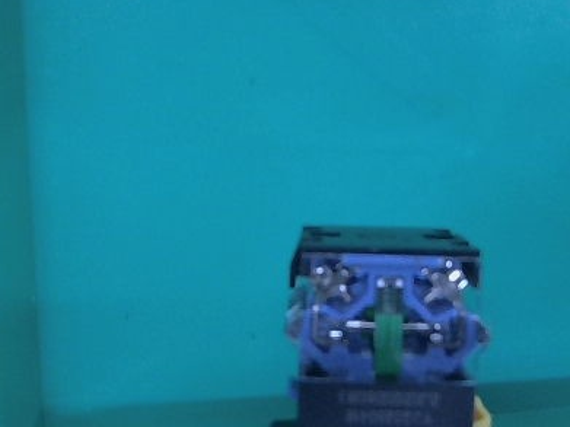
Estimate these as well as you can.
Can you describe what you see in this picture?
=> A small device with a black top, a see-through middle showing blue and metal parts, and a dark lower section with faint lettering, against a plain teal surface.
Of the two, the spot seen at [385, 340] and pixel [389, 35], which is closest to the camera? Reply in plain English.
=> The nearer to the camera, of the spot seen at [385, 340] and pixel [389, 35], is the spot seen at [385, 340].
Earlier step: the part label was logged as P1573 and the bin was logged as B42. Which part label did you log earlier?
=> P1573
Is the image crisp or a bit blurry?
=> A bit blurry
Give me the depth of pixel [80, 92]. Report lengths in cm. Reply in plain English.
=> Measured from the camera, pixel [80, 92] is 21.2 cm away.
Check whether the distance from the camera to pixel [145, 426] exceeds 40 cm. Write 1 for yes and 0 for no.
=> 0
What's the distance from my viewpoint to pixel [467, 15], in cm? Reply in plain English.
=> The scene depth at pixel [467, 15] is 23.0 cm.
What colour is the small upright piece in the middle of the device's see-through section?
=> Green
